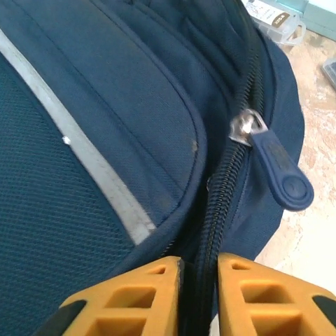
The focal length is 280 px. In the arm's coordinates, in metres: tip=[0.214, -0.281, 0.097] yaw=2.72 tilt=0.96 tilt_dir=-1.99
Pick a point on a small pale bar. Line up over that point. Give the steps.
Small pale bar: at (275, 19)
Going straight down, the gripper lands at: (200, 269)
Offset right in the image ≈ 0.071 m
Offset up in the image ≈ 0.229 m
Image right, in the arm's axes = (cos(yaw), sin(yaw)) = (cos(2.72), sin(2.72)) = (-0.912, 0.409)
Image up, in the arm's axes = (-sin(yaw), cos(yaw)) = (-0.409, -0.912)
Move = offset right × image right + offset up × image up = 0.071 × (-0.912, 0.409) + 0.229 × (-0.409, -0.912) = (-0.158, -0.180) m
Target = tip + move = (0.214, -0.281) + (-0.158, -0.180) = (0.056, -0.461) m
Length of the move = √((-0.158)² + (-0.180)²) = 0.240 m
Lined up to begin with (within 0.02 m)? 0.240 ≥ 0.02, so no
